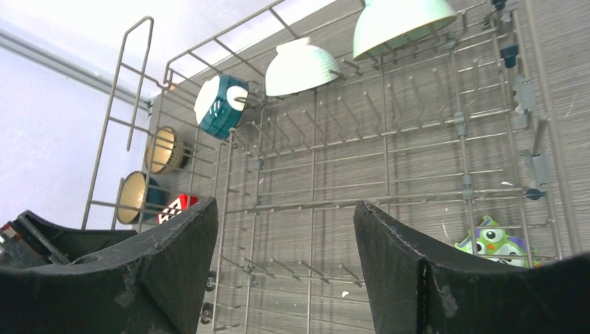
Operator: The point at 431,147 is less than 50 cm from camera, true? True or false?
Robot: True.
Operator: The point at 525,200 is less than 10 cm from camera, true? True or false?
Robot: False.
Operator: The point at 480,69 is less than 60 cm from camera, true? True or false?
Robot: True.
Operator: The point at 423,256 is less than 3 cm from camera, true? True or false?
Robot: False.
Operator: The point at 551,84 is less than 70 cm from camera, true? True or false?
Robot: True.
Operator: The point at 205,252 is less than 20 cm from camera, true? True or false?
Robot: True.
